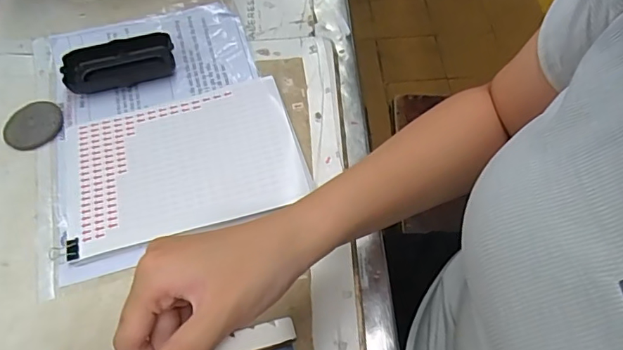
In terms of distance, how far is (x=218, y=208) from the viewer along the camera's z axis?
43.3 cm

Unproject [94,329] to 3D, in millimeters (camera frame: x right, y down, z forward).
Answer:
(-168, 120, 388)

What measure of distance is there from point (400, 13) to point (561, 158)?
5.331ft

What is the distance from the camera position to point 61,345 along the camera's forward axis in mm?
383

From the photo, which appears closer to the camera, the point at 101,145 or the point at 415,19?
the point at 101,145

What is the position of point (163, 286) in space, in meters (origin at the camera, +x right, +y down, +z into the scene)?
(-0.079, 0.060, 0.267)

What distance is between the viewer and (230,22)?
0.56 m

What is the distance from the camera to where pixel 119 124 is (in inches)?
19.40

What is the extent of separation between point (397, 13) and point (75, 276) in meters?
1.56

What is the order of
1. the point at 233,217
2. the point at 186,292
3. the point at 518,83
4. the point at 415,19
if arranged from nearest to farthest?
the point at 186,292 < the point at 518,83 < the point at 233,217 < the point at 415,19

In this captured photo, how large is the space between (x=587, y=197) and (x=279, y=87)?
0.35m

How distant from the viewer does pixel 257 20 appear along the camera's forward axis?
1.894 ft

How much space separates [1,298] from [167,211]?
0.15 meters

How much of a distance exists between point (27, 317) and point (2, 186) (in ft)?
0.44

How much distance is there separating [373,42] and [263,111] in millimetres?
1244

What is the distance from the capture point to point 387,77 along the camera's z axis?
157.4 cm

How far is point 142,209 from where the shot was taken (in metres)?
0.44

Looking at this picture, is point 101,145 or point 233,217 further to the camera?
point 101,145

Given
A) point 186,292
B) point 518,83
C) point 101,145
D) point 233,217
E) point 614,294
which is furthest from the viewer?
point 101,145

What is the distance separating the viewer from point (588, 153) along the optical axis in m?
0.22

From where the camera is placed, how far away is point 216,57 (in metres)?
0.54

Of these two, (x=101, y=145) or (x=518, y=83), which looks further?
(x=101, y=145)

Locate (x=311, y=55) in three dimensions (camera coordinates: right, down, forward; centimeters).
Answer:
(0.0, -12.8, 53.5)
